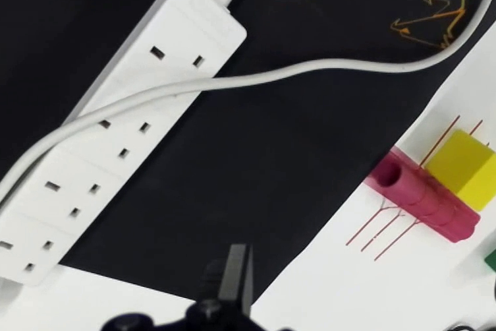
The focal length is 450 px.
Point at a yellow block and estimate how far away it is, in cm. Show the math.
Pixel: (465, 165)
Edges: (452, 190), (488, 147)
Apparent size = sqrt((488 - 452)^2 + (190 - 147)^2) = 56 px
Actual size ≈ 4.9 cm
Distance from the camera = focal length * actual size / apparent size = 450 * 4.9 / 56 = 39.4 cm
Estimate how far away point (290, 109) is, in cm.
34.6
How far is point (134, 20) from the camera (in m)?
0.272
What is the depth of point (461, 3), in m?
0.348
